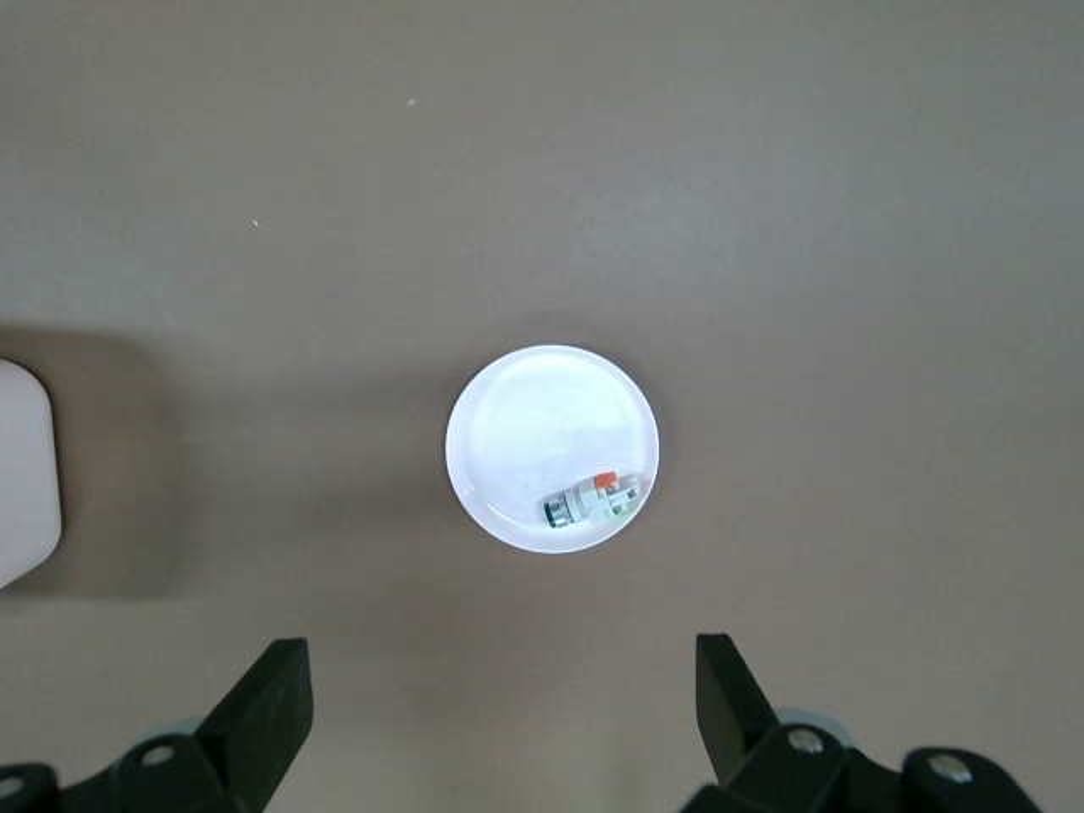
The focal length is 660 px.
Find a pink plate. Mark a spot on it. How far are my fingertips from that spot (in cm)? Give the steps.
Where the fingertips would meet: pixel (502, 647), depth ≈ 16.4 cm
Pink plate: pixel (542, 424), depth ≈ 57.6 cm
Ahead = object depth - fingertip depth = 57.6 - 16.4 = 41.2 cm
Right of the fingertips ≈ 0.8 cm
Down from the fingertips ≈ -4.7 cm
Distance = sqrt(ahead^2 + right^2 + down^2) = sqrt(41.2^2 + 0.8^2 + (-4.7)^2) = 41.5 cm
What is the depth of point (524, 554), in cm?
60.3
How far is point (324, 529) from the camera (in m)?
0.61
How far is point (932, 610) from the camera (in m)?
0.60
